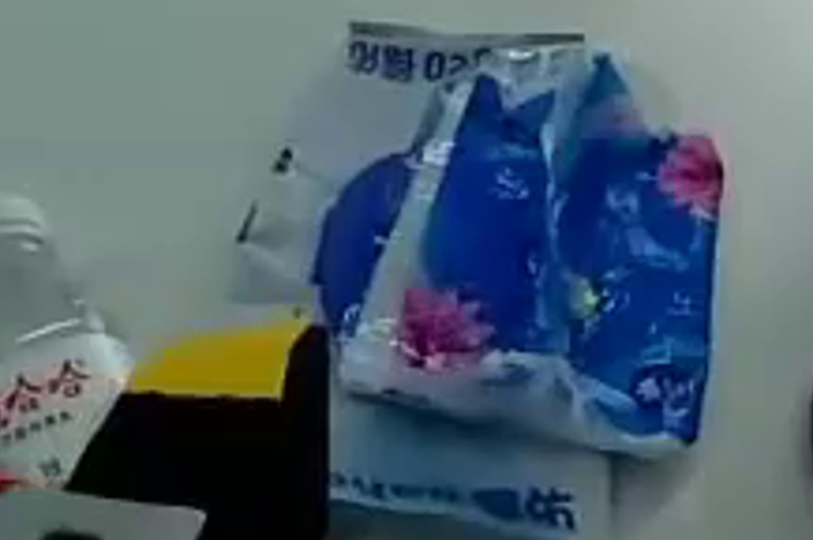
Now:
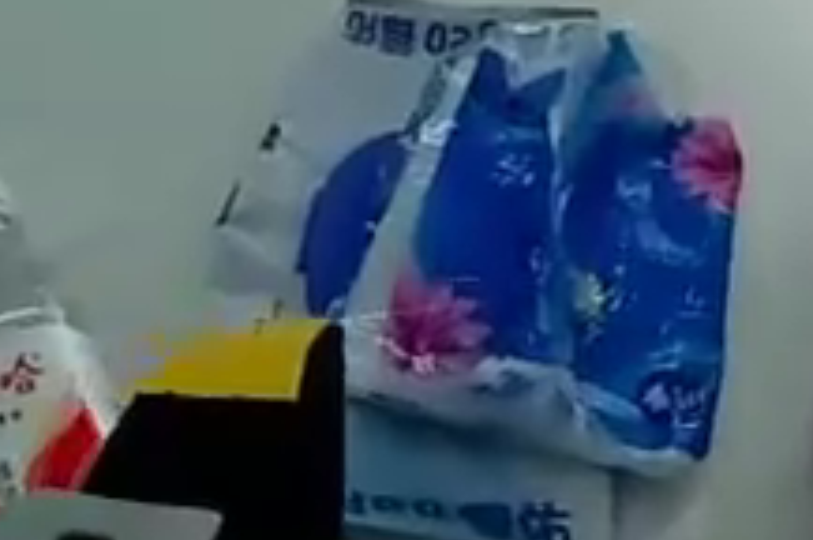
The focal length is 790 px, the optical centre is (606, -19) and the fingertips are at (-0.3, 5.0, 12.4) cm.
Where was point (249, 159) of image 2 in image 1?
[264, 181]
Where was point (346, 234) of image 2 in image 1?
[357, 247]
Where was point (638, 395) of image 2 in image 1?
[632, 387]
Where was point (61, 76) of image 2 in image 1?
[80, 108]
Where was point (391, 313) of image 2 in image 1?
[403, 317]
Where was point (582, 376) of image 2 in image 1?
[579, 368]
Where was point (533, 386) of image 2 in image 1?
[533, 376]
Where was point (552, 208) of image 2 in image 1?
[547, 218]
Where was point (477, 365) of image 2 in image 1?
[483, 360]
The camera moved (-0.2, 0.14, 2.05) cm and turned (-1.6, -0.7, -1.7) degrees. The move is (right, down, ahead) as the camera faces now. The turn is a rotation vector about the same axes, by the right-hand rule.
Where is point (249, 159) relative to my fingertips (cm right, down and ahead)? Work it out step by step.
In image 1: (264, 181)
Lens distortion: large, but it mostly cancels out here
Without the rotation = (264, 181) rotated by (1.6, 0.7, 1.7) degrees = (272, 147)
Disparity in x = 272 - 249 = 23 px
Pixels from centre = 272 - 606 = -334 px
Depth = (focal length * move right - pixels from centre * move ahead) / disparity = (790 * (-0.2) - (-334) * 2.05) / 23 = (-158 - (-684.7)) / 23 = 526.7 / 23 = 22.9 cm
Right of the camera ~ -11.4 cm
Down from the camera ~ 5.7 cm
From the fingertips = (right, down, depth) - fingertips = (-11.4, 5.7, 22.9) - (-0.3, 5.0, 12.4) = (-11.1, 0.7, 10.5) cm
Between the fingers? no
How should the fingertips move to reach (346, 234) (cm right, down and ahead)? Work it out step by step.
In image 1: (357, 247)
Lens distortion: too large to triangulate
Depth by eye ~ 21.7 cm
Right of the camera ~ -7.7 cm
Down from the camera ~ 7.5 cm
From the fingertips = (right, down, depth) - fingertips = (-7.7, 7.5, 21.7) - (-0.3, 5.0, 12.4) = (-7.4, 2.5, 9.3) cm
Between the fingers? no
